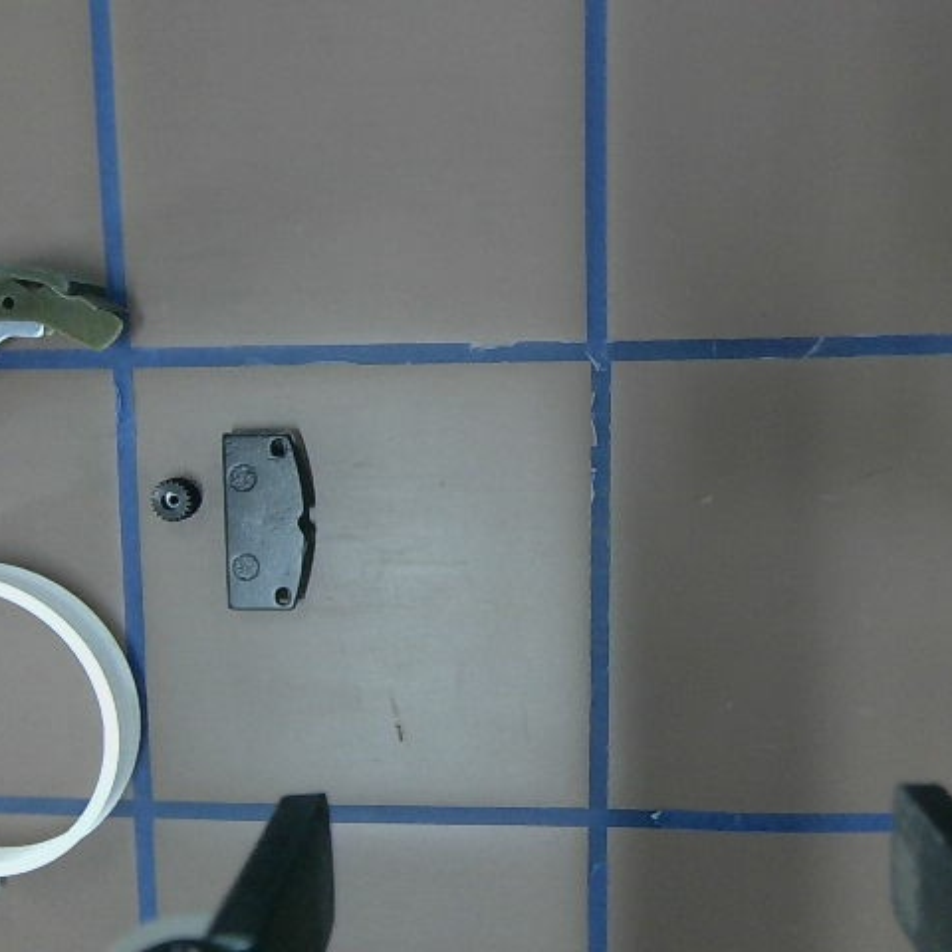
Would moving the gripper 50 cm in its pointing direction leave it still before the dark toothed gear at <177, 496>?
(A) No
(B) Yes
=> (A) No
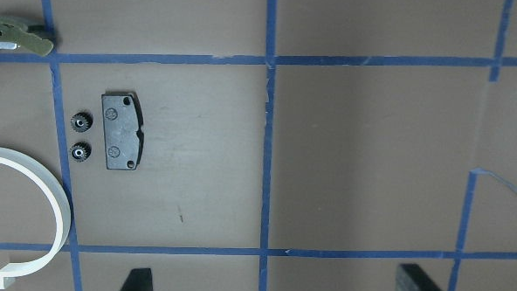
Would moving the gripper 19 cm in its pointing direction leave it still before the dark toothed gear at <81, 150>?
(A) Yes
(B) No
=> (A) Yes
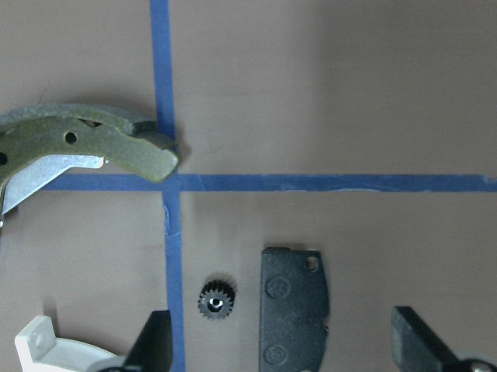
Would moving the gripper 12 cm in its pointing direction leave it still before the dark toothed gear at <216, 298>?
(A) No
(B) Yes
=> (A) No
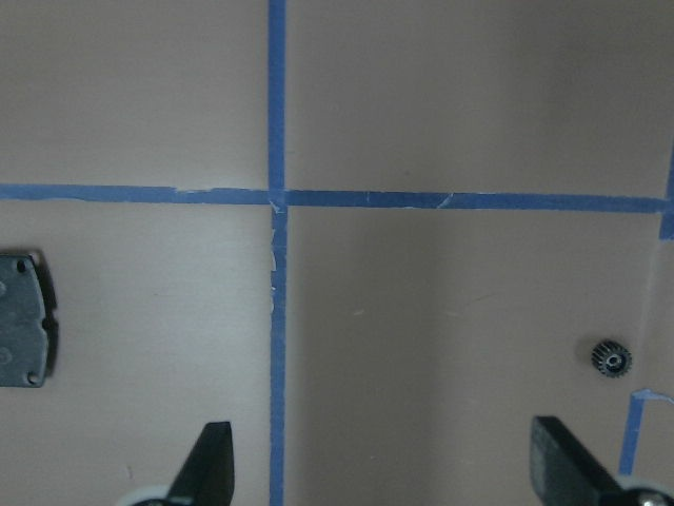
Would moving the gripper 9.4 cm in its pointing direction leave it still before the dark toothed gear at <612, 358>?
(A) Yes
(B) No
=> (A) Yes
